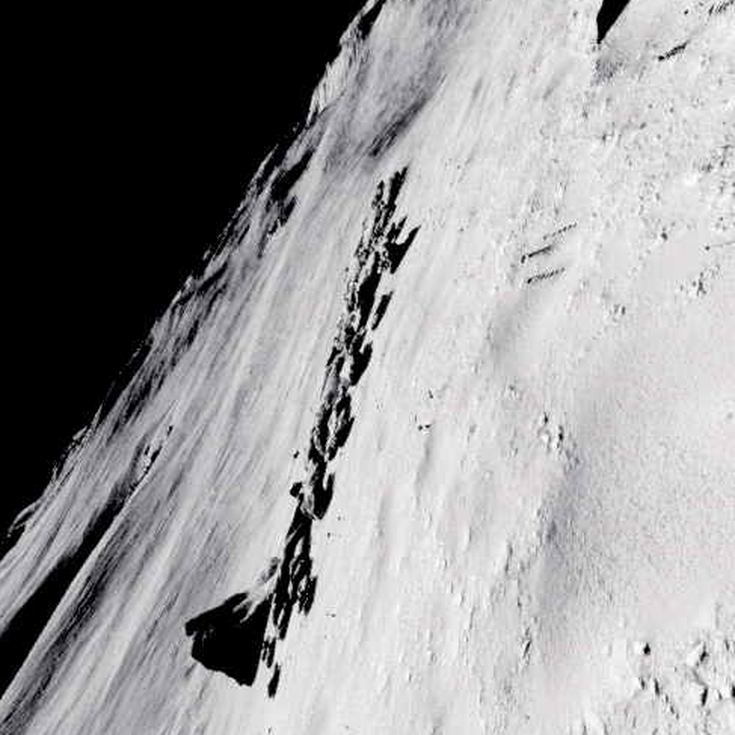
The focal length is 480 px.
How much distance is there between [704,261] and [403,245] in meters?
9.11

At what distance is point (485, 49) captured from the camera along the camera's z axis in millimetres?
12249

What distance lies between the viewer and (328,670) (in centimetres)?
501

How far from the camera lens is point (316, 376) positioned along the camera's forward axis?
24.9 meters

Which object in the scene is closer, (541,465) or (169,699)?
(541,465)

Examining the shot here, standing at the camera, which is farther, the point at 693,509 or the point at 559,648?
the point at 559,648

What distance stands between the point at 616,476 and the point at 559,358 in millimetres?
897

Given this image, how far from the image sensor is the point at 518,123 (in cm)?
564

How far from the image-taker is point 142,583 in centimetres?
4127

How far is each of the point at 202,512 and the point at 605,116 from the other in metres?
34.5

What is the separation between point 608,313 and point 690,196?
1.93 ft

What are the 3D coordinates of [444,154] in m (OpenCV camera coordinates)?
(1.71, -4.79, 10.89)

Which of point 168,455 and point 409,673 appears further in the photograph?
point 168,455

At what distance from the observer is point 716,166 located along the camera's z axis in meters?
2.11

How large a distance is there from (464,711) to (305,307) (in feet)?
119

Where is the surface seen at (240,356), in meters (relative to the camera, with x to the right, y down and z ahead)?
(-17.97, -1.55, 67.31)

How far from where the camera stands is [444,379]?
4400 millimetres

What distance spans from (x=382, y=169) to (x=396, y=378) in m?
28.2

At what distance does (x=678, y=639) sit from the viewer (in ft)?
4.66

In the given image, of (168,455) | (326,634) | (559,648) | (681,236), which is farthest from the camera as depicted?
(168,455)

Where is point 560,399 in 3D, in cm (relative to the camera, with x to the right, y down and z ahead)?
(98, 16, 250)

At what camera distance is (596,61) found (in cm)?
400

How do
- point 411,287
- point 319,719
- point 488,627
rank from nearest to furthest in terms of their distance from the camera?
point 488,627 → point 319,719 → point 411,287
